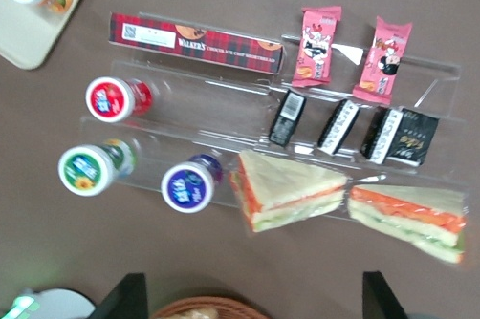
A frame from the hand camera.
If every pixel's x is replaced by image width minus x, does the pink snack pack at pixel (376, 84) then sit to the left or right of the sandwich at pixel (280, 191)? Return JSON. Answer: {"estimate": "left"}
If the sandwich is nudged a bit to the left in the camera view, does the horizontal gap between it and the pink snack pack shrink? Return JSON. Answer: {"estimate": "no"}
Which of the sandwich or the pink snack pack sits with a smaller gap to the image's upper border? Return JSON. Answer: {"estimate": "the pink snack pack"}
